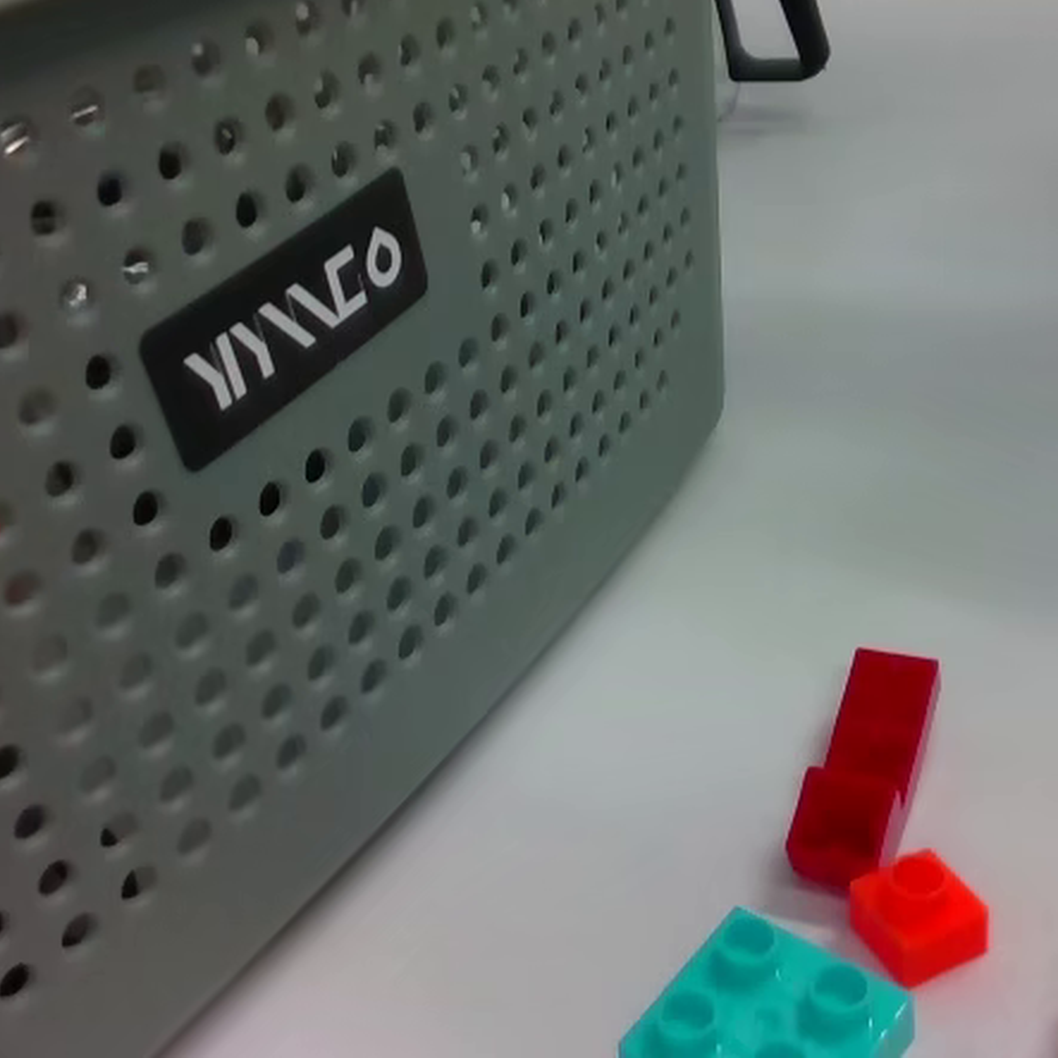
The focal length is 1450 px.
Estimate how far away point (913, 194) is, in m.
0.51
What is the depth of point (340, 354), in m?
0.22
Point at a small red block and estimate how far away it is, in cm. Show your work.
Position in the image: (918, 915)
Endpoints: (868, 942), (970, 891)
Apparent span = √((970 − 868)² + (942 − 891)²) = 114 px
Real span ≈ 1.8 cm
Depth = focal length × real span / apparent span = 1450 × 1.8 / 114 = 22.9 cm
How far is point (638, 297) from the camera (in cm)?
30.3
